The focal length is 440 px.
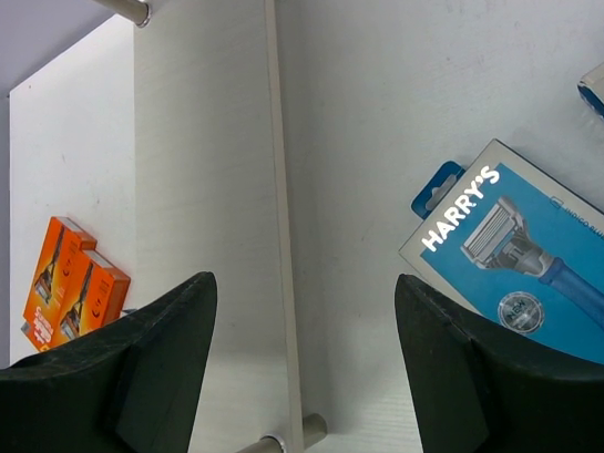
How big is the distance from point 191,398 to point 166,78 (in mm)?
425

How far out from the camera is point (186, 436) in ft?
0.381

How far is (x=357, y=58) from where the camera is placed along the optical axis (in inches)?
16.27

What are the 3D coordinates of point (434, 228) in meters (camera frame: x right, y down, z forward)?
(0.100, 0.002, 0.327)

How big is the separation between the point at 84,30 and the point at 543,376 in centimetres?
82.3

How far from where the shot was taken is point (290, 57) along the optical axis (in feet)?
1.505

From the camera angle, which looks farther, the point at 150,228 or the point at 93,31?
the point at 93,31

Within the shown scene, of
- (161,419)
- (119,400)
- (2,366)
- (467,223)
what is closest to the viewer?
(119,400)

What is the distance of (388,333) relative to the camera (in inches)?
14.84

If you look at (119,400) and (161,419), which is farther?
(161,419)

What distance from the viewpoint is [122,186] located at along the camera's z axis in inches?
24.12

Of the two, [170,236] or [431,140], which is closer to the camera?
[431,140]

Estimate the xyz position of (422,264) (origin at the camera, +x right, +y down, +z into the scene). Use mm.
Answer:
(91, 28, 330)

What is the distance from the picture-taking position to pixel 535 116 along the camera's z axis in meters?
0.323

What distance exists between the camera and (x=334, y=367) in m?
0.405

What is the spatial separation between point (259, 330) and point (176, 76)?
0.281 m

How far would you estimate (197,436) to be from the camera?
40.9 cm

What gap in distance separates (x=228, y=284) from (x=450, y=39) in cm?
28.8

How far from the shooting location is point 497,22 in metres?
0.343

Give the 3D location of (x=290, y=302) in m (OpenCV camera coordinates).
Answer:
(-0.009, 0.065, 0.372)

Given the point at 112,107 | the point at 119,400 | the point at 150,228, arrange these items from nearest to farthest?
1. the point at 119,400
2. the point at 150,228
3. the point at 112,107

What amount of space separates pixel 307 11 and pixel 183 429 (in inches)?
17.26

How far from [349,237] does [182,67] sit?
25.3 centimetres
